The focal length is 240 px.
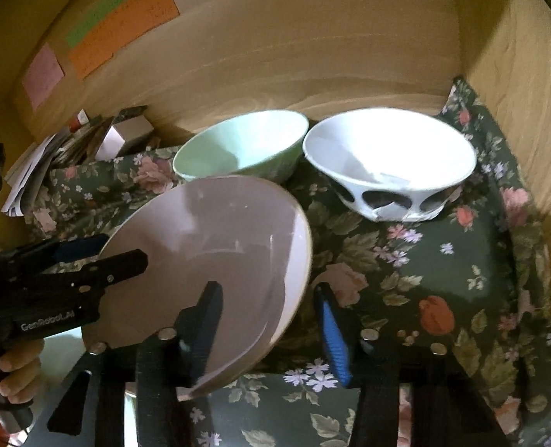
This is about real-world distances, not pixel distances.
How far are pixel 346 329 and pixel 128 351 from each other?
80mm

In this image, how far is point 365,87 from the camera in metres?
0.236

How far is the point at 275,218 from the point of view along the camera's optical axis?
0.147 m

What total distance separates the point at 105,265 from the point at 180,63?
0.837 ft

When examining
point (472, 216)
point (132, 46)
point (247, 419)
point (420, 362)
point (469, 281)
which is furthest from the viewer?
point (132, 46)

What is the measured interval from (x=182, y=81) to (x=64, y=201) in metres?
0.242

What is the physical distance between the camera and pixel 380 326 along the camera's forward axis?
125 mm

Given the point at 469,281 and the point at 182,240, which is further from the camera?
the point at 182,240

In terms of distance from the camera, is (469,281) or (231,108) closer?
(469,281)

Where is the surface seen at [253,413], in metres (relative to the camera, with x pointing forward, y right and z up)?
(0.102, -0.011, -0.105)

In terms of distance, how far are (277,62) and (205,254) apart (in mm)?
222

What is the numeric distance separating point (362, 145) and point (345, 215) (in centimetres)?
8.5

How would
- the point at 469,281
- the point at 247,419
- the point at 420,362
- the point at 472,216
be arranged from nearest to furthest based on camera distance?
the point at 420,362, the point at 247,419, the point at 469,281, the point at 472,216

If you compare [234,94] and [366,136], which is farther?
[234,94]

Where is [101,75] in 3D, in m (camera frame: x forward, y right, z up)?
(0.236, -0.257, 0.227)

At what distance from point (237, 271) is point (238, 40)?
248 mm

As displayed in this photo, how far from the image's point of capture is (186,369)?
61 millimetres

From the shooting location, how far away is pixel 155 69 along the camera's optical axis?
9.45 inches

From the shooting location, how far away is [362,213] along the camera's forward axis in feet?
0.553

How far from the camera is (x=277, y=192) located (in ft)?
0.480

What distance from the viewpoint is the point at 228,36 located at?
8.20 inches

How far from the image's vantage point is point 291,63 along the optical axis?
0.754 ft

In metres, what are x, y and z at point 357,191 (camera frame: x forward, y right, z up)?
(0.144, 0.051, 0.020)
